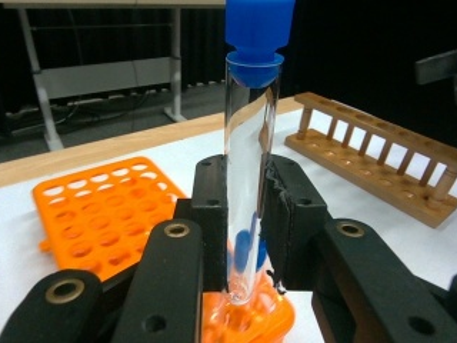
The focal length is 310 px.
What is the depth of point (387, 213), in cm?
38.2
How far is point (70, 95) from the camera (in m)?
1.651
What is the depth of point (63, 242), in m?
0.247
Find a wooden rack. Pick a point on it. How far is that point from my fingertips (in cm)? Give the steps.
Where the fingertips would meet: pixel (242, 192), depth ≈ 11.4 cm
Wooden rack: pixel (423, 200), depth ≈ 38.4 cm
Ahead = object depth - fingertip depth = 38.4 - 11.4 = 27.0 cm
Right of the fingertips ≈ 25.0 cm
Down from the fingertips ≈ 2.9 cm
Distance = √(ahead² + right² + down²) = √(27.0² + 25.0² + 2.9²) = 36.9 cm
